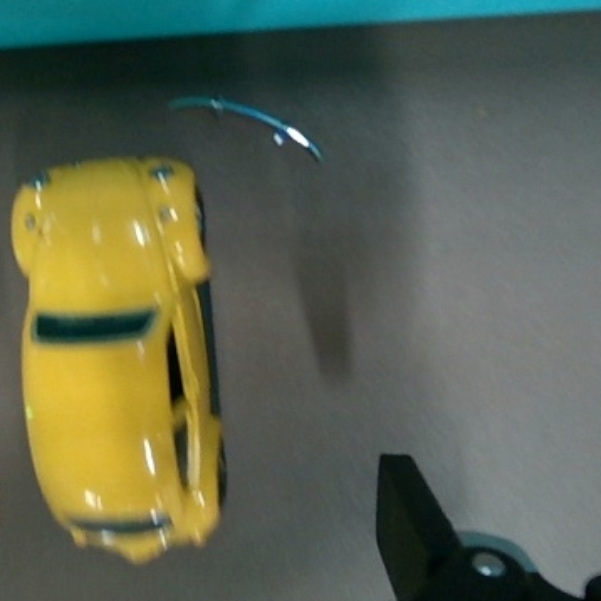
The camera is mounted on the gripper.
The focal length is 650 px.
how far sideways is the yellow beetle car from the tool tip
Left: 1.4 cm
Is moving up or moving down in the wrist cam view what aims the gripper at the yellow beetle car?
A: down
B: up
B
